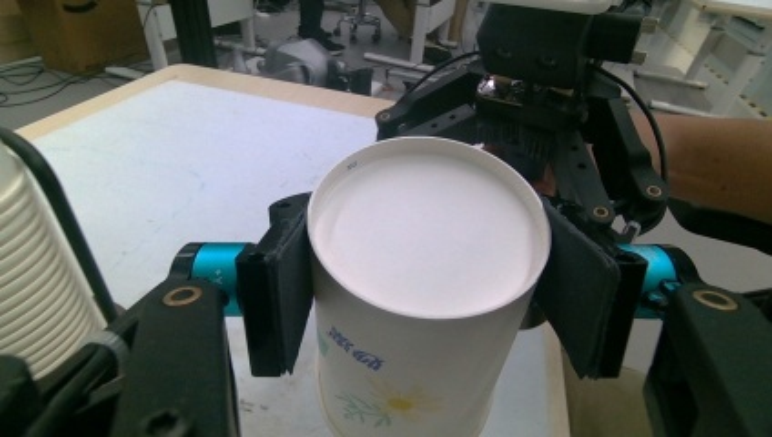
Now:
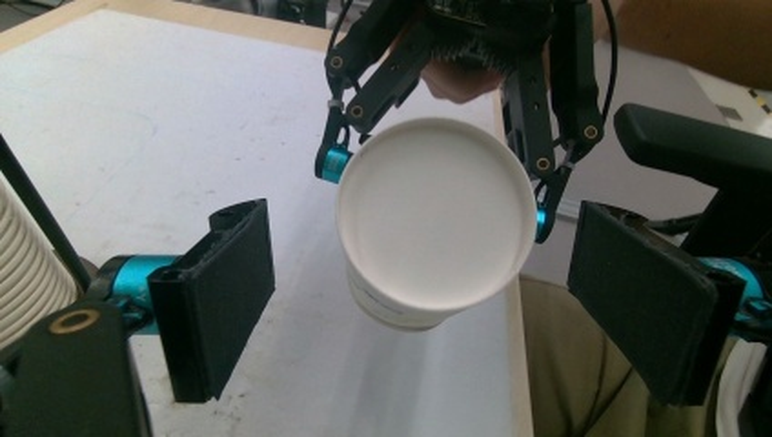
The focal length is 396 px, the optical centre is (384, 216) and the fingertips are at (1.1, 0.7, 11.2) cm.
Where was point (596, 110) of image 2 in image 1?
[653, 172]
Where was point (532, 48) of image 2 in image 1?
[569, 124]
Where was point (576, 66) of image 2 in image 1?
[621, 138]
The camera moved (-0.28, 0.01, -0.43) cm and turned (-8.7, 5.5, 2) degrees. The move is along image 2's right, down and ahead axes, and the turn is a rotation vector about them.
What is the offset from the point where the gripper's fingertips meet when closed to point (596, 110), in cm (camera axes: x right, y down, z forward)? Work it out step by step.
Same point in image 1: (653, 172)
Lens distortion: small
Corrected for the turn = (653, 172) rotated by (8.7, -5.5, -2) degrees = (605, 105)
Parallax in x = 605 − 596 = 9 px, too small to triangulate
Estimated depth ≈ 15.6 cm
Right of the camera = (x − centre x) × depth ÷ focal length = (596 − 384) × 15.6 ÷ 396 = 8.4 cm
Down from the camera = (y − centre y) × depth ÷ focal length = (110 − 216) × 15.6 ÷ 396 = -4.2 cm
Offset = (right, down, depth) − fingertips = (8.4, -4.2, 15.6) − (1.1, 0.7, 11.2) = (7.3, -4.9, 4.4) cm
Between the fingers? no
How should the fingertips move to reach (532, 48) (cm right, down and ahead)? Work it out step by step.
Same point in image 1: (569, 124)
Lens distortion: small
Corrected for the turn = (569, 124) rotated by (8.7, -5.5, -2) degrees = (528, 57)
Parallax in y = 57 − 48 = 9 px, too small to triangulate
Estimated depth ≈ 15.5 cm
Right of the camera ≈ 5.9 cm
Down from the camera ≈ -6.7 cm
Offset = (right, down, depth) − fingertips = (5.9, -6.7, 15.5) − (1.1, 0.7, 11.2) = (4.8, -7.4, 4.3) cm
Between the fingers? no
